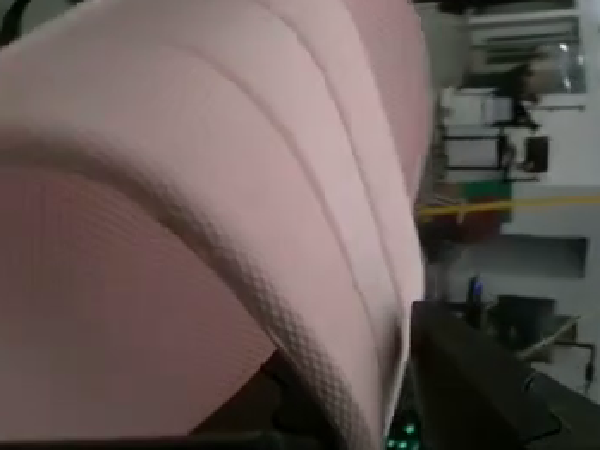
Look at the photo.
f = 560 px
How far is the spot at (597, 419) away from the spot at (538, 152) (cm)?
Approximately 497.2 cm.

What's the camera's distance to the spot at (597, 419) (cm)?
Approximately 6.1 cm.

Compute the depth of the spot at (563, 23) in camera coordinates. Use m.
Depth: 4.389 m.

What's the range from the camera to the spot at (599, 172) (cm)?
About 437.6 cm from the camera.

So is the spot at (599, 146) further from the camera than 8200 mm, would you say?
No.

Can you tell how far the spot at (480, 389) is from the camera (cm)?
It's about 7.0 cm away.

